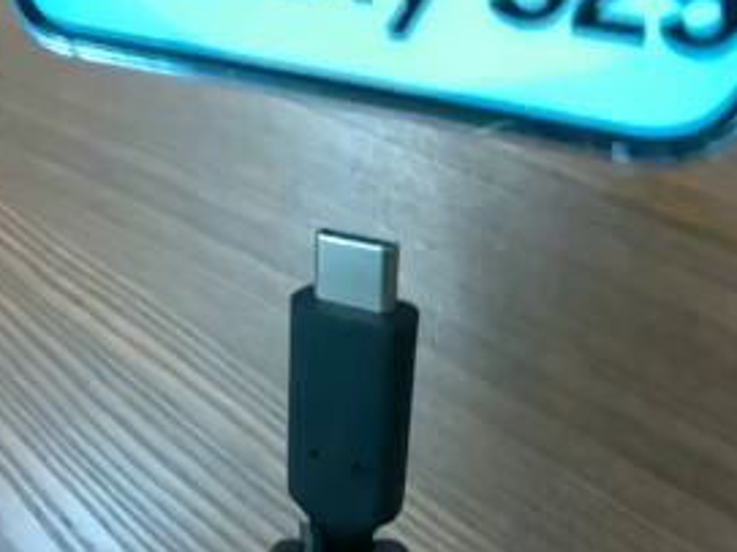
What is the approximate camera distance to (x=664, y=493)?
281 mm

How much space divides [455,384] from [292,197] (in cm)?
10.4

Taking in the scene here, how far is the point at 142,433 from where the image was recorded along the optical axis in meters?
0.369

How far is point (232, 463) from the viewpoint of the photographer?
0.348 m

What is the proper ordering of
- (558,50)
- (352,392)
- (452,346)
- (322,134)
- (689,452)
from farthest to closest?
(322,134)
(452,346)
(689,452)
(352,392)
(558,50)

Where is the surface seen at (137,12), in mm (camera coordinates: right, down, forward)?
(-21, -24, 79)

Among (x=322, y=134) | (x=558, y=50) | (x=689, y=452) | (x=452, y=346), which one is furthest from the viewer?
(x=322, y=134)

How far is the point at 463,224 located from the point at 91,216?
18.1 centimetres

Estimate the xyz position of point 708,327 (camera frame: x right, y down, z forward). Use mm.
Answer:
(109, 16, 285)

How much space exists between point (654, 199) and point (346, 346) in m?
0.233

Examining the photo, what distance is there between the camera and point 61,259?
1.335 feet

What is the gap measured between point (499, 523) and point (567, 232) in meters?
0.102

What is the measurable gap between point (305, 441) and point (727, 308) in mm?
226

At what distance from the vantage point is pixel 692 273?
0.291 m

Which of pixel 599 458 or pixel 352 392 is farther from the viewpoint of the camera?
pixel 599 458

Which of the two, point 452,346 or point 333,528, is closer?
point 333,528

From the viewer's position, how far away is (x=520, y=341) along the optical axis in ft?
1.016

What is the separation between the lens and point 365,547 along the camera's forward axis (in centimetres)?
9.0

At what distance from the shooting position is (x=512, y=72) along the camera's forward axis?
6.9 cm

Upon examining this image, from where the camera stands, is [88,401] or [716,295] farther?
[88,401]

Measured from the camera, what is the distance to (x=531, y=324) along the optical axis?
1.014ft

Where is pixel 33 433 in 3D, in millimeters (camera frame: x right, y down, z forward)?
(-151, 71, 393)

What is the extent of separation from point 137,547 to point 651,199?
0.241 meters
